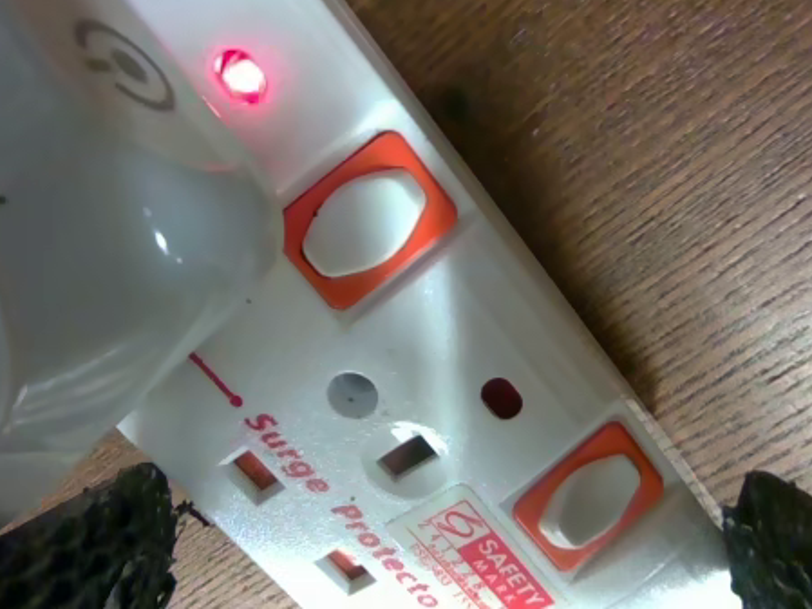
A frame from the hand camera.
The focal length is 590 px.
The gripper-frame move from the fingertips to the strip is 0.4 cm to the left, 1.6 cm up and 0.3 cm back.
Centering the claw on the orange switch means moving it 1.1 cm to the left and 4.6 cm up.
The red lamp sits 6.9 cm from the gripper's fingertips.
The orange switch is at a depth of 7.7 cm.
